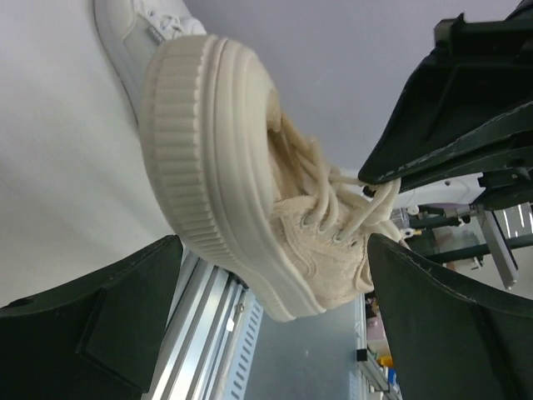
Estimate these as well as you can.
Moving straight along its axis, the tool tip reaches the level of the shoe at <132, 27> after 0.29 m.
The beige sneaker at <248, 193> lies roughly 0.03 m from the fingertips.
With respect to the fingers, the shoe at <132, 27> is located on the left.
